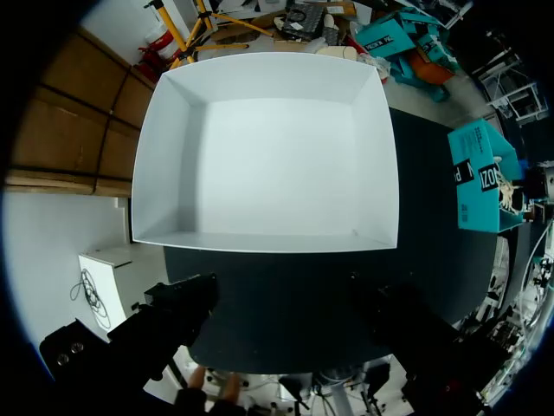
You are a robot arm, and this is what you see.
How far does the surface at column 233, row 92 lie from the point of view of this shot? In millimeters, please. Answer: 306
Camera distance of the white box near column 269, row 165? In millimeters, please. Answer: 341
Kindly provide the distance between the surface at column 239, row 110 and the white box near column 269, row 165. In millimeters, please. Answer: 147
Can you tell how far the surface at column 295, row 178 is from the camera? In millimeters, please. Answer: 343
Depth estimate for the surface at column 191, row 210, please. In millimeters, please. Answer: 340
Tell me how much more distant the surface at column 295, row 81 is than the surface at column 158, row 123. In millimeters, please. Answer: 46
